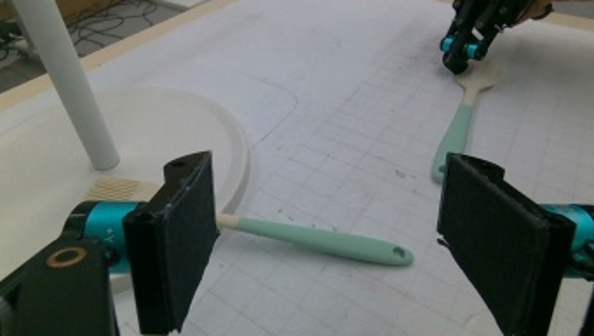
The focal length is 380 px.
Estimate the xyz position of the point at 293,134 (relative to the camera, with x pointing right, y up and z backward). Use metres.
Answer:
(-0.003, 0.028, -0.319)

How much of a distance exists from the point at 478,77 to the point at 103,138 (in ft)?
1.16

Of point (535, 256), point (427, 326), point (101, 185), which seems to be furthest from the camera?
point (101, 185)

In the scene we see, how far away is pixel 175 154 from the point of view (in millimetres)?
285

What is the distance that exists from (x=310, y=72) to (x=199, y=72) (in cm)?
11.8

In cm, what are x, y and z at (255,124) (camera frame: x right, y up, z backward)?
(-3.7, 3.8, -32.9)

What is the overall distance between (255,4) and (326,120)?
0.991ft

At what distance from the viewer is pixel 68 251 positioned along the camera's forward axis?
0.212 ft

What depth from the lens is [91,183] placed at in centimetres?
26.0

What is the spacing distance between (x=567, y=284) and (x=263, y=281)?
17.4 centimetres

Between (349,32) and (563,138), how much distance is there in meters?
0.27

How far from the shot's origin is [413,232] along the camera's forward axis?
245mm

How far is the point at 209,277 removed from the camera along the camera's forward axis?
221 mm

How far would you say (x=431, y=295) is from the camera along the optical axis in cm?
21.4

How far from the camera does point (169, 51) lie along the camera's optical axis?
43.2cm

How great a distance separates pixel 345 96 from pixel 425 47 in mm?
148

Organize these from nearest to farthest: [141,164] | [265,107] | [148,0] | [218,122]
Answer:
[141,164] < [218,122] < [265,107] < [148,0]

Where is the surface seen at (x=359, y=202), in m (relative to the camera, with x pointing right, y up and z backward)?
(0.043, -0.024, -0.264)

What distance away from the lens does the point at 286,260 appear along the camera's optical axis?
0.23 meters

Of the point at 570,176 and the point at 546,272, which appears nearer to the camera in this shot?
the point at 546,272

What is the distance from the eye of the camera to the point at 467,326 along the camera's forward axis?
0.20 meters

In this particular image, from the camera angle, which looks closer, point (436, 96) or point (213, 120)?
point (213, 120)

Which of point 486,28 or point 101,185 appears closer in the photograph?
point 101,185
